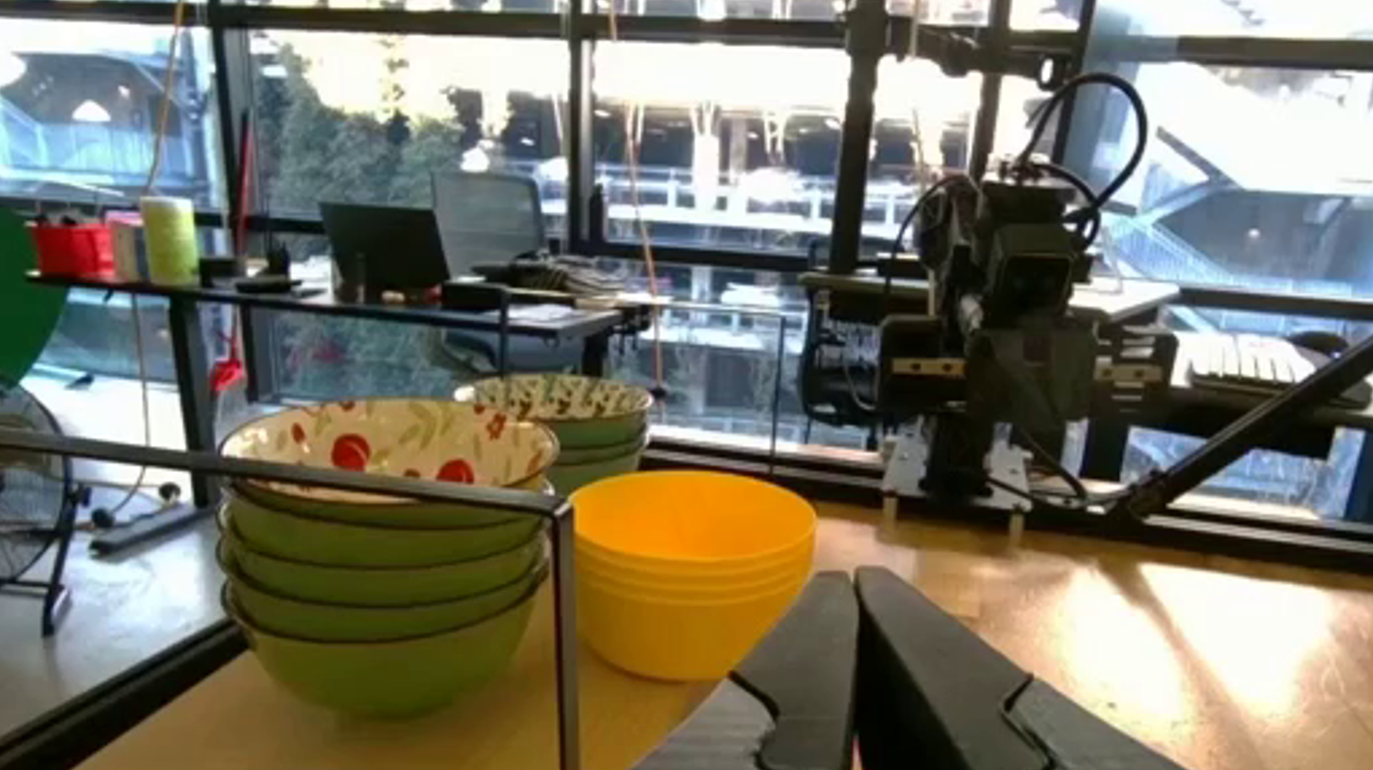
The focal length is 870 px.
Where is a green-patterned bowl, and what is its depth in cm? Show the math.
Pixel: (289, 537)
Edges: (226, 529), (513, 547)
Size in pixels = sqrt((513 - 226)^2 + (547 - 529)^2) = 288 px
Real size: about 9.8 cm
Distance = focal length * real size / size in pixels = 870 * 9.8 / 288 = 29.6 cm
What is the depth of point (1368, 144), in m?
2.605
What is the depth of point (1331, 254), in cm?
271.7
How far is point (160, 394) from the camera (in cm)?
312.8
